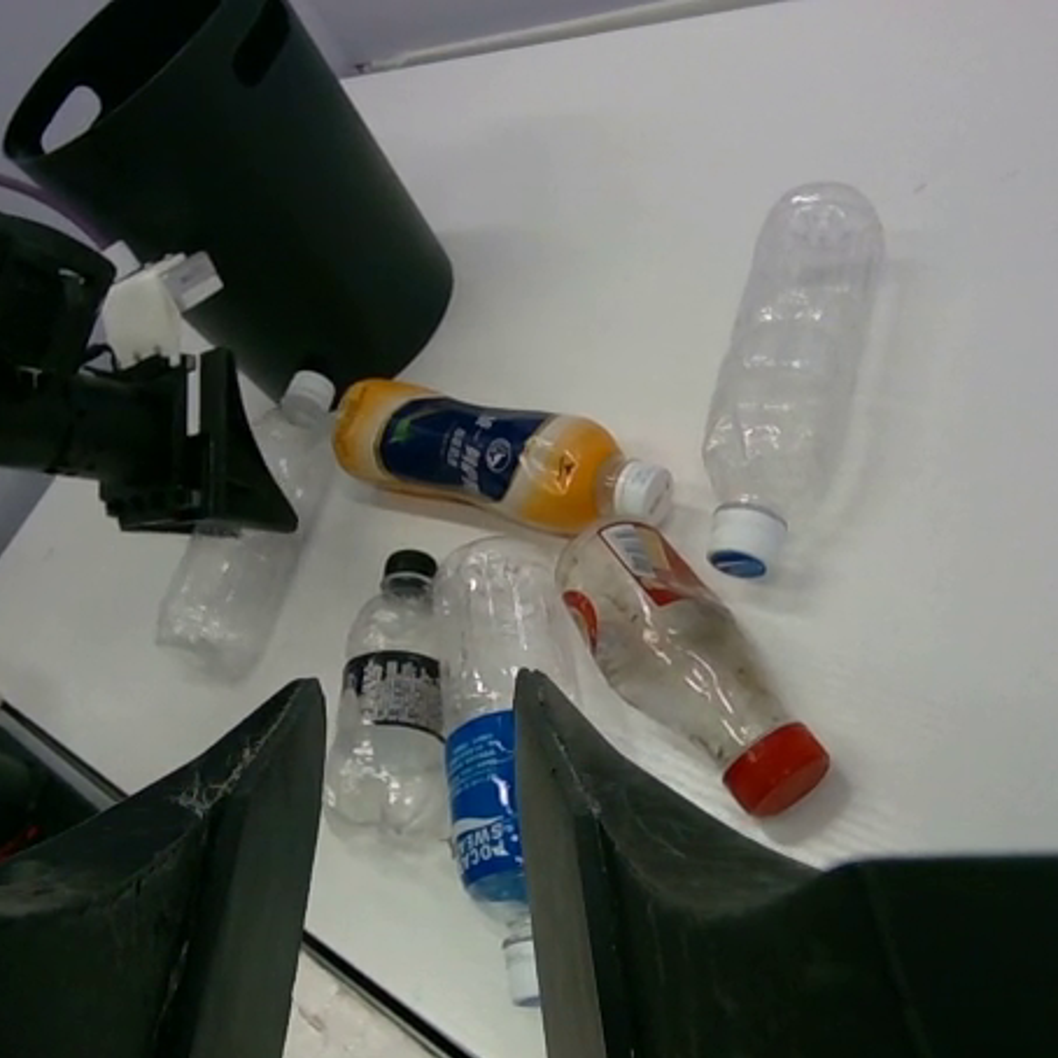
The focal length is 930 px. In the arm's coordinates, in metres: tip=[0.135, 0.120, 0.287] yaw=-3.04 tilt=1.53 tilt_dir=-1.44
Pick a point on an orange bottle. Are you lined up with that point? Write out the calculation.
Orange bottle: at (553, 471)
Going straight down, the gripper lands at: (801, 1002)
Gap right in the image ≈ -0.055 m
Gap up in the image ≈ 0.241 m
Image right, in the arm's axes = (cos(yaw), sin(yaw)) = (cos(-3.04), sin(-3.04)) = (-0.995, -0.101)
Image up, in the arm's axes = (-sin(yaw), cos(yaw)) = (0.101, -0.995)
Move = gap right × image right + gap up × image up = -0.055 × (-0.995, -0.101) + 0.241 × (0.101, -0.995) = (0.079, -0.234) m
Target = tip + move = (0.135, 0.120) + (0.079, -0.234) = (0.214, -0.114) m
Length of the move = √(0.079² + (-0.234)²) = 0.247 m
Lined up (within 0.02 m)? 0.247 ≥ 0.02, so no
